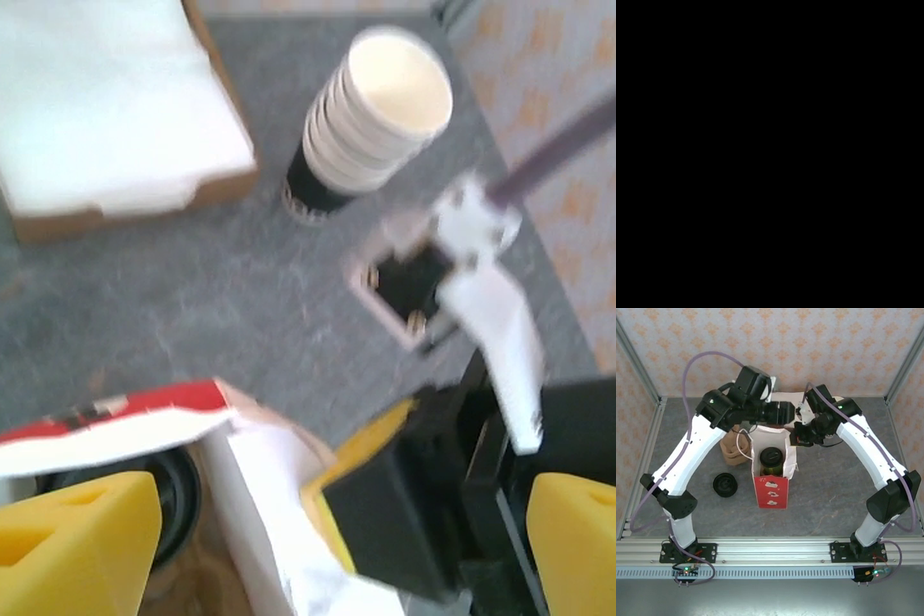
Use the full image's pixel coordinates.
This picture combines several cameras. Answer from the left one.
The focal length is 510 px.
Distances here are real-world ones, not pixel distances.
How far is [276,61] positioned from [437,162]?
0.23m

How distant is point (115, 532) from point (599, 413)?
12.7cm

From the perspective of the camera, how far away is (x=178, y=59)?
0.47m

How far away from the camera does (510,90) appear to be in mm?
695

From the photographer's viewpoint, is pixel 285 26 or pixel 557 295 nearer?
pixel 285 26

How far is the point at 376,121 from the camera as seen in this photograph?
355 mm

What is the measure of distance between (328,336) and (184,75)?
278 millimetres

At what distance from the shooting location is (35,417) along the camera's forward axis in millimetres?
395

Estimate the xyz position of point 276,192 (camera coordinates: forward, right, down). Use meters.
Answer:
(0.526, -0.032, -0.119)

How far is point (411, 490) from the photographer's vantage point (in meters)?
0.16

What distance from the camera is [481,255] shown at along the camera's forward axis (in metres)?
0.13

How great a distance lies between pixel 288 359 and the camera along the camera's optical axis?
48.2cm

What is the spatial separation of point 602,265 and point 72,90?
25.18 inches

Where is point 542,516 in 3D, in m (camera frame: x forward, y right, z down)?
(0.086, 0.041, 0.037)

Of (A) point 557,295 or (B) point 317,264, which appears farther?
(A) point 557,295

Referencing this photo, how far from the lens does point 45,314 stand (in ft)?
1.37

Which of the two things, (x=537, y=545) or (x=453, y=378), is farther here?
(x=453, y=378)
